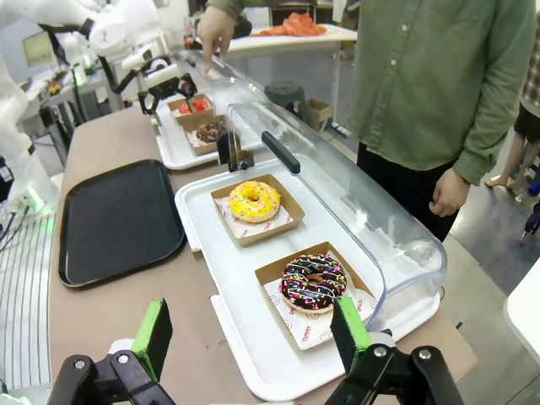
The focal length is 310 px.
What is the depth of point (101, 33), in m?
0.545
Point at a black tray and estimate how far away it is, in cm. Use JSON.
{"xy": [122, 227], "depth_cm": 56.6}
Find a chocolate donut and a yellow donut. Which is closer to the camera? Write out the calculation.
Chocolate donut: at (314, 278), depth ~ 41.4 cm
Yellow donut: at (254, 200), depth ~ 56.8 cm
Compare the depths: 41.4 < 56.8
Closer to the camera: chocolate donut
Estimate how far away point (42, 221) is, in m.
0.787
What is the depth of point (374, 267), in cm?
47.2
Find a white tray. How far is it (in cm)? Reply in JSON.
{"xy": [268, 359], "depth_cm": 36.9}
